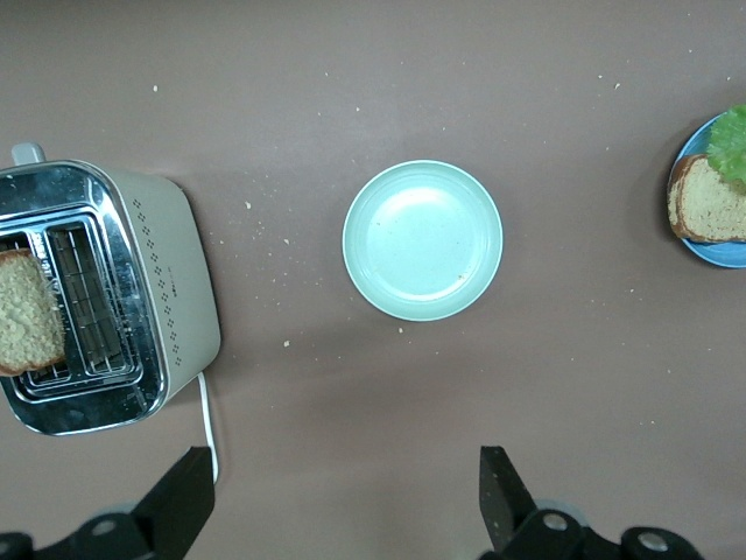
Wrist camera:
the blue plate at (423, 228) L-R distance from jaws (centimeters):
right 6.9
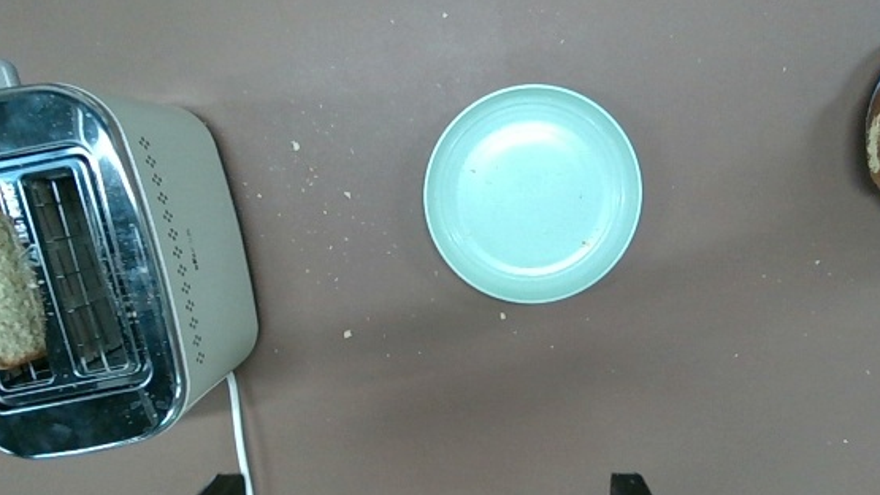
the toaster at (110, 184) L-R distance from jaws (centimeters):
left 22.3
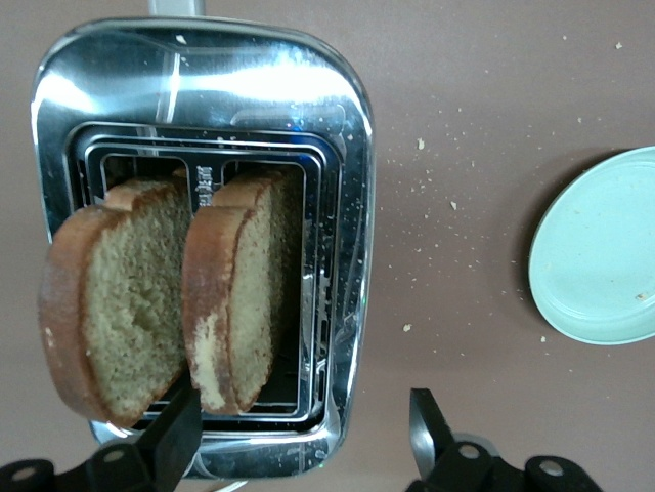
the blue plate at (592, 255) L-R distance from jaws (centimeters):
right 26.8
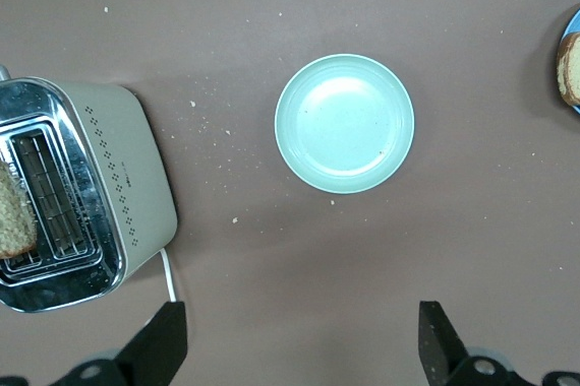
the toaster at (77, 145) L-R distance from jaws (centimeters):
left 24.9
